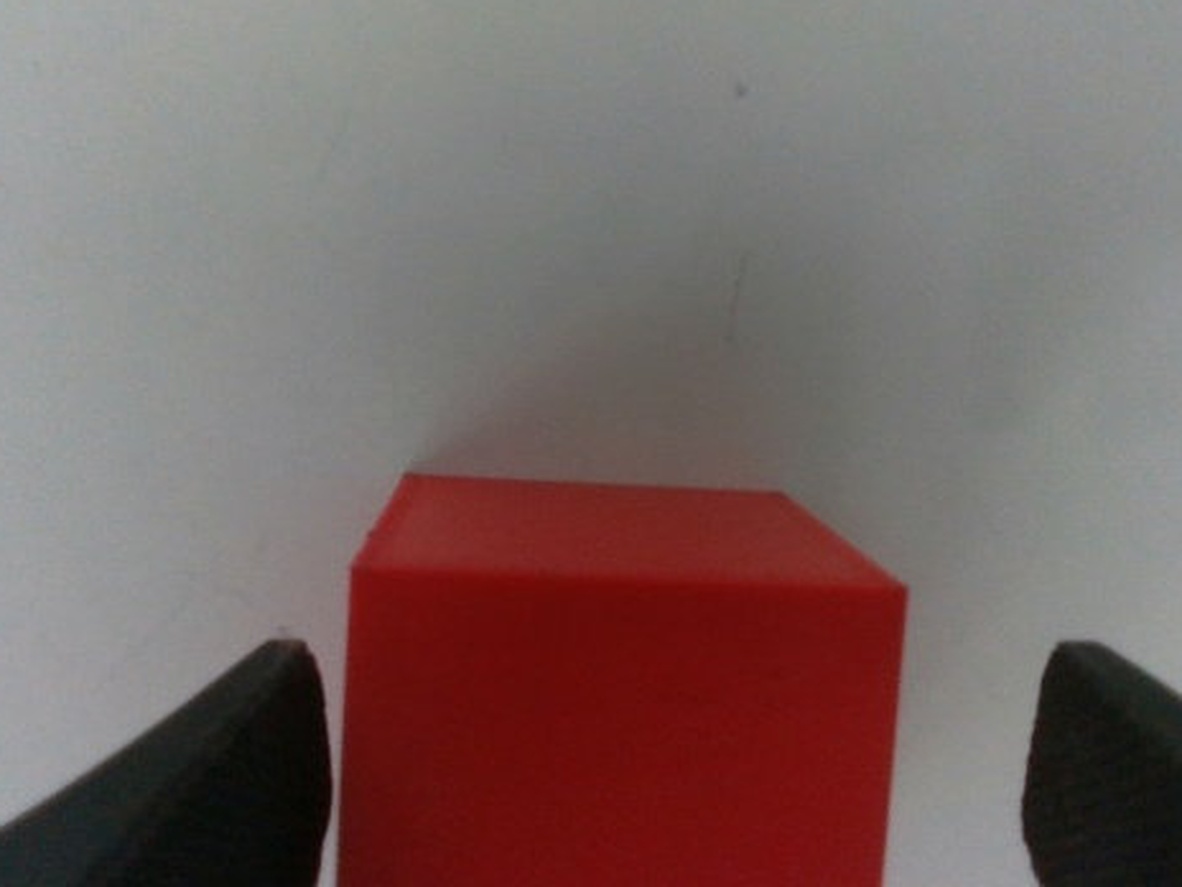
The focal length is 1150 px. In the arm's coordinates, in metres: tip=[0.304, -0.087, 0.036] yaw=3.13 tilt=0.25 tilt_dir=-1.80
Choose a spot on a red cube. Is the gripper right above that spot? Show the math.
Red cube: at (622, 684)
Spot straight below the gripper: (681, 733)
Error right in the image ≈ -0.007 m
Error up in the image ≈ 0.011 m
Image right, in the arm's axes = (cos(yaw), sin(yaw)) = (cos(3.13), sin(3.13)) = (-1.000, 0.012)
Image up, in the arm's axes = (-sin(yaw), cos(yaw)) = (-0.012, -1.000)
Move = error right · image right + error up · image up = -0.007 · (-1.000, 0.012) + 0.011 · (-0.012, -1.000) = (0.007, -0.011) m
Goal = tip + move = (0.304, -0.087) + (0.007, -0.011) = (0.311, -0.098) m
Length of the move = √(0.007² + (-0.011)²) = 0.013 m
Lined up (within 0.02 m)? 0.013 < 0.02, so yes
